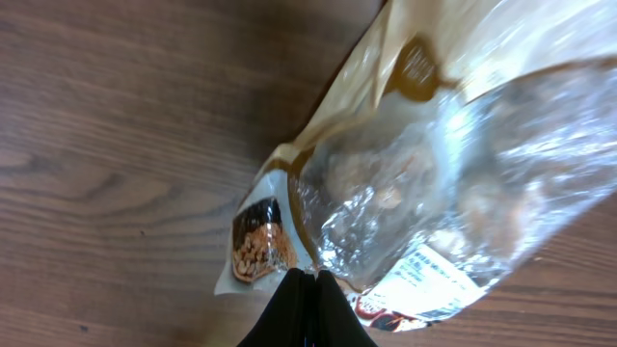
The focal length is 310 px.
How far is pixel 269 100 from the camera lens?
136mm

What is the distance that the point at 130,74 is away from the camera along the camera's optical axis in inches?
5.25

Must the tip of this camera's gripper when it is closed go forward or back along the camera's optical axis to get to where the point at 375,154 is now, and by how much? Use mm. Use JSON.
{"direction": "forward", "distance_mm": 30}

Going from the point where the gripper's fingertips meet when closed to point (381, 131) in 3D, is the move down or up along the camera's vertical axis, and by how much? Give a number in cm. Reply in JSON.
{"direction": "up", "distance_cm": 5.1}

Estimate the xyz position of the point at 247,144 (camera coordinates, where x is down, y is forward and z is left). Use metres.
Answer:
(-0.014, 0.145, 0.029)

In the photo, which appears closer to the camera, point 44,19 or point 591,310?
point 44,19

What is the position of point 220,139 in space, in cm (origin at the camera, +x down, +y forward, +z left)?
(-1.6, 14.5, 4.1)

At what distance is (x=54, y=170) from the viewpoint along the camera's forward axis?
0.513 ft

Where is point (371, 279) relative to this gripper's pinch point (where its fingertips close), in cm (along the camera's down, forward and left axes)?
(1.3, 4.4, -2.9)

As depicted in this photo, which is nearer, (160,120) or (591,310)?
(160,120)

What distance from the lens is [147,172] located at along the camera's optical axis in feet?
0.51

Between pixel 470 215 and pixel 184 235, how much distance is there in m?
0.14

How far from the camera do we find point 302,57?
5.01 inches

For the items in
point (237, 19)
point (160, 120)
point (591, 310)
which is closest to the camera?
point (237, 19)

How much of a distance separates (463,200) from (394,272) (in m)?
0.04

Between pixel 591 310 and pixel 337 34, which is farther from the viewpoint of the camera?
pixel 591 310

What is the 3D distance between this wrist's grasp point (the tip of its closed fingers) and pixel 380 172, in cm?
5.5

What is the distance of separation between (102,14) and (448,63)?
0.14m

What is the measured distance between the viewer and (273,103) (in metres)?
0.14

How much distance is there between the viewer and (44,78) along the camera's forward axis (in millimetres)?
136

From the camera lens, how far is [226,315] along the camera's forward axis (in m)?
0.20

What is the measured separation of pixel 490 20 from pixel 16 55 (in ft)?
0.63

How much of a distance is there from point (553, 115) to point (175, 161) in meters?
0.16

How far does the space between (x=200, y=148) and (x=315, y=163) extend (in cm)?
6.1

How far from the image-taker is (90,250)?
179 mm

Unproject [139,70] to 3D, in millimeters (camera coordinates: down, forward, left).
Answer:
(-44, 132, 72)

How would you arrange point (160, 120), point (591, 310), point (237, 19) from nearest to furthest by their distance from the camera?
point (237, 19)
point (160, 120)
point (591, 310)
